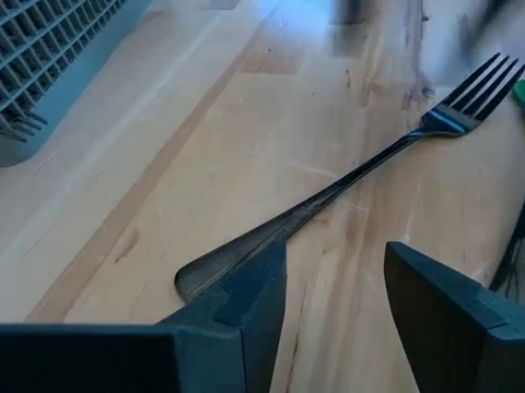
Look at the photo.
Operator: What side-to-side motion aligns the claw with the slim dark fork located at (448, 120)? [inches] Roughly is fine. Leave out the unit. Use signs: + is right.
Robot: +3
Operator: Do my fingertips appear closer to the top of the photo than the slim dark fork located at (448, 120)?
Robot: no
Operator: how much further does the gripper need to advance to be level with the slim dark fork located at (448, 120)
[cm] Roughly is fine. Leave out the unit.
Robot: 9
